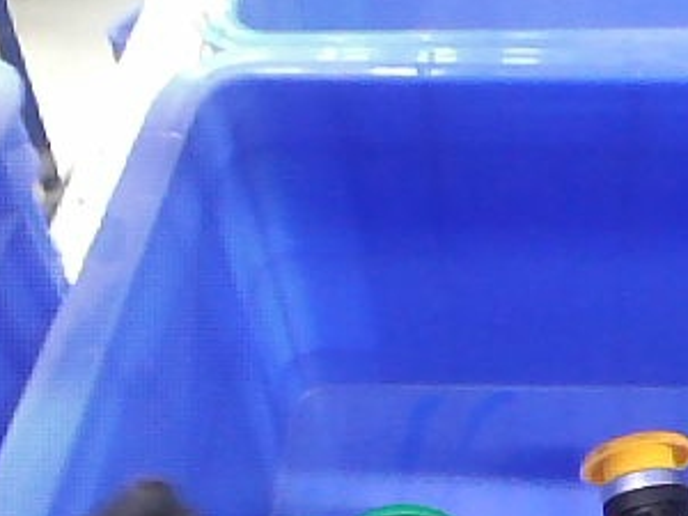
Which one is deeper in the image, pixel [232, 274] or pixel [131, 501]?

pixel [232, 274]

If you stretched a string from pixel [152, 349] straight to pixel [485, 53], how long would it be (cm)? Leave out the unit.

13.4

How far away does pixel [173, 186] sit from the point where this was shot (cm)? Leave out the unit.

32.9

